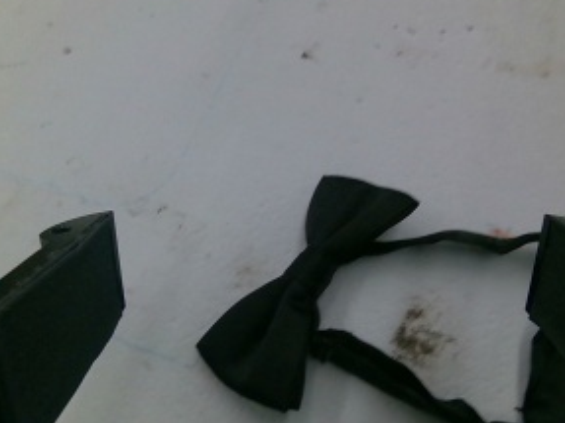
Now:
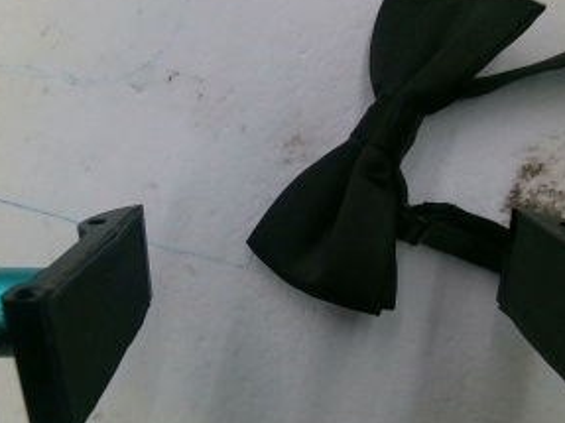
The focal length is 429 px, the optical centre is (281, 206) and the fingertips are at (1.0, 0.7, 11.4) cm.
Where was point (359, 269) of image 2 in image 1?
[277, 375]
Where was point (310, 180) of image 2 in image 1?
[250, 301]
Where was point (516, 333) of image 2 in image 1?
out of view
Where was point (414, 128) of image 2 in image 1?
[330, 273]
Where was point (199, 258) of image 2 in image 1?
[156, 356]
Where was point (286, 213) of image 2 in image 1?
[229, 325]
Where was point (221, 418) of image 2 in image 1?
out of view
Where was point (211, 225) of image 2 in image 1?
[170, 329]
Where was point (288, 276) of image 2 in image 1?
[224, 376]
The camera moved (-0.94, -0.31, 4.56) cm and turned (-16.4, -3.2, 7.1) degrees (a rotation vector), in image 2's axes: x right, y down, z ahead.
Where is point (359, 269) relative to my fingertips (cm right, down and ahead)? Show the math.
In image 1: (277, 375)
Lens distortion: small
Corrected for the turn = (277, 375) rotated by (16.4, 3.2, -7.1) degrees = (313, 243)
Parallax in x = 313 - 359 = -46 px
Pixels from centre = 313 - 281 = 32 px
Depth = (focal length × move right - pixels from centre × move ahead) / parallax = (429 × (-0.94) - 32 × 4.56) / (-46) = (-403.26 - 145.92) / (-46) = -549.18 / (-46) = 11.9 cm
Right of the camera = (x - centre x) × depth / focal length = (359 - 281) × 11.9 / 429 = 2.2 cm
Down from the camera = (y - centre y) × depth / focal length = (269 - 206) × 11.9 / 429 = 1.7 cm
From the fingertips = (right, down, depth) - fingertips = (2.2, 1.7, 11.9) - (1.0, 0.7, 11.4) = (1.2, 1.0, 0.5) cm
Between the fingers? maybe
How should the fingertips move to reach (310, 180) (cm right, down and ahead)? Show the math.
In image 1: (250, 301)
Lens distortion: small
Corrected for the turn = (250, 301) rotated by (16.4, 3.2, -7.1) degrees = (279, 178)
Parallax in x = 279 - 310 = -31 px
Pixels from centre = 279 - 281 = -2 px
Depth = (focal length × move right - pixels from centre × move ahead) / parallax = (429 × (-0.94) - (-2) × 4.56) / (-31) = (-403.26 - (-9.12)) / (-31) = -394.14 / (-31) = 12.7 cm
Right of the camera = (x - centre x) × depth / focal length = (310 - 281) × 12.7 / 429 = 0.9 cm
Down from the camera = (y - centre y) × depth / focal length = (180 - 206) × 12.7 / 429 = -0.8 cm
From the fingertips = (right, down, depth) - fingertips = (0.9, -0.8, 12.7) - (1.0, 0.7, 11.4) = (-0.1, -1.5, 1.3) cm
Between the fingers? no
